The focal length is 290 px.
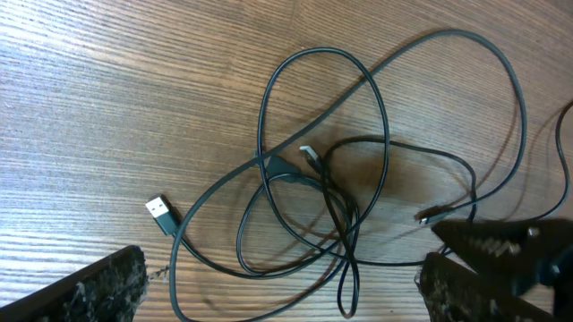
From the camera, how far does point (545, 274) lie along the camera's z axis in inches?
6.40

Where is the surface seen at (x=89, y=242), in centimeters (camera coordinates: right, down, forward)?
(-14.2, 5.8, 20.7)

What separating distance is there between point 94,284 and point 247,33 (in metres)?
0.17

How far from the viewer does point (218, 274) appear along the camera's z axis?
24.6 cm

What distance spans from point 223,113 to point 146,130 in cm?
5.3

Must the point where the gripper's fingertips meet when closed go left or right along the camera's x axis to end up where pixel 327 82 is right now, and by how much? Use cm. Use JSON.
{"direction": "right", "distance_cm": 3.2}

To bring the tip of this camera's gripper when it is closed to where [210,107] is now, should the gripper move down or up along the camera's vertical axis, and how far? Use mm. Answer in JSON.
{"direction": "up", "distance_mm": 72}

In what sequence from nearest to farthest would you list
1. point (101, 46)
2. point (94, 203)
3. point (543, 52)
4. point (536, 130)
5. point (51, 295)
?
point (51, 295)
point (101, 46)
point (94, 203)
point (543, 52)
point (536, 130)

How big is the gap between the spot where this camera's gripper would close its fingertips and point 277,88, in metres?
0.15

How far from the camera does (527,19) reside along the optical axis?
259 mm

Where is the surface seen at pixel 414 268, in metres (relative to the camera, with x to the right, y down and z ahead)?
(0.139, 0.116, 0.314)

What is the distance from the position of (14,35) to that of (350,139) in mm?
228

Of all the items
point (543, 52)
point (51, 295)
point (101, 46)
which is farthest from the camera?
point (543, 52)

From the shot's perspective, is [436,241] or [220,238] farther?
[436,241]

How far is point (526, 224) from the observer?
19.2 cm

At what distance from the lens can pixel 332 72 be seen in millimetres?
222

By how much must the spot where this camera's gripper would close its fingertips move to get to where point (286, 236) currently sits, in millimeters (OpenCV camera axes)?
(0, 32, 159)

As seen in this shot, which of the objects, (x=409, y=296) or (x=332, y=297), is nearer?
(x=332, y=297)

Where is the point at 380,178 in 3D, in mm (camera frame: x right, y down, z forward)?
(84, 15, 264)

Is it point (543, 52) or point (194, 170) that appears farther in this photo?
point (543, 52)

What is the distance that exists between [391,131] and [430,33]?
3.35 inches

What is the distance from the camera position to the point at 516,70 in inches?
10.76

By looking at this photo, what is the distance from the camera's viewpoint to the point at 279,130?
224 millimetres

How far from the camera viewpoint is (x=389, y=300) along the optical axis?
12.50 inches

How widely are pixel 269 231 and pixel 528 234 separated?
0.597 feet

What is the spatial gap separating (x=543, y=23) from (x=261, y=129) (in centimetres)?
28.0

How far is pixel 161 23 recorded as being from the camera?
181mm
